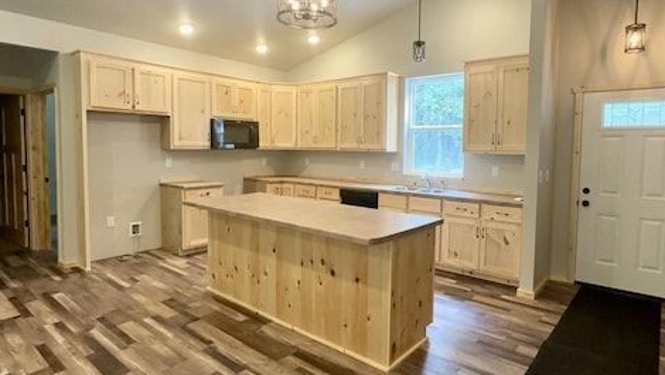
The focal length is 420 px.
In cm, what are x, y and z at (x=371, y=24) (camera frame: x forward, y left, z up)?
(567, -55, 225)

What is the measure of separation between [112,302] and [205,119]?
2630 mm

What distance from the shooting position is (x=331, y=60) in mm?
6247

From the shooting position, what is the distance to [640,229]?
389 centimetres

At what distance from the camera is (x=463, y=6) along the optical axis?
4764mm

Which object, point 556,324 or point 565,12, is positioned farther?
point 565,12

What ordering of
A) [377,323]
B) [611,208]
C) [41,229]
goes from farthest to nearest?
[41,229] → [611,208] → [377,323]

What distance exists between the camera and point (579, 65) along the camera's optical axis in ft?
13.3

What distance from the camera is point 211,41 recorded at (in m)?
5.62

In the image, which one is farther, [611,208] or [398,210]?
[398,210]

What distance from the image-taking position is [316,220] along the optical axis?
9.82ft

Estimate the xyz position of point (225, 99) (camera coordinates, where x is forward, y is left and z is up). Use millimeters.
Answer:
(5870, 1469, 1228)

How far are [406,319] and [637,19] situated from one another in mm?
3522

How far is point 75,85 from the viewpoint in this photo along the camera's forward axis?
4.74m

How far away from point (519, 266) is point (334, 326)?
6.89 ft

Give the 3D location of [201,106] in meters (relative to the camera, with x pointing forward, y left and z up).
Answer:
(5.62, 1.72, 1.08)

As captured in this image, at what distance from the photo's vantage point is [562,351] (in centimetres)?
294

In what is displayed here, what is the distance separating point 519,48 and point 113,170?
4.95m

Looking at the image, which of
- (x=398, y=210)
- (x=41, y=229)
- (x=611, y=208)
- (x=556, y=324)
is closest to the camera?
(x=556, y=324)

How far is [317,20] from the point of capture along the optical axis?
9.98ft

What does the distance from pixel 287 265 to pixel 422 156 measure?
114 inches

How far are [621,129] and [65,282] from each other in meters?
5.77
